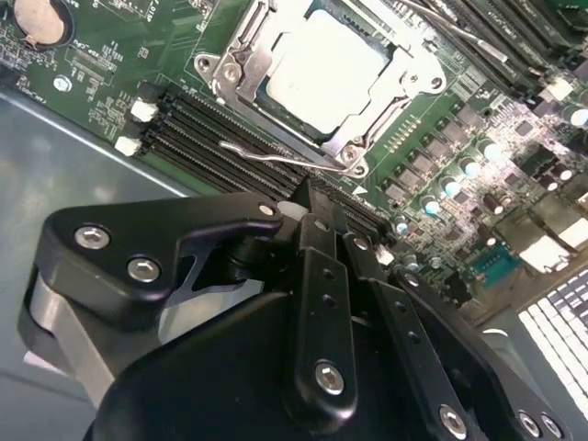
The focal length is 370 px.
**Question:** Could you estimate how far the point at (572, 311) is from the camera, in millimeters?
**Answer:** around 184 mm

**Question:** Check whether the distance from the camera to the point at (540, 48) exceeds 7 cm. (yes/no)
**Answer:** yes

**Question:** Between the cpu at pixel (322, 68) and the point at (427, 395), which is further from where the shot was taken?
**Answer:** the cpu at pixel (322, 68)

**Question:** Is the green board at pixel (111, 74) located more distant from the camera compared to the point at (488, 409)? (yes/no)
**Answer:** yes

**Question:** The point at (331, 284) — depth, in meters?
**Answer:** around 0.092 m

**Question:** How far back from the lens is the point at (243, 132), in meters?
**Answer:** around 0.188 m

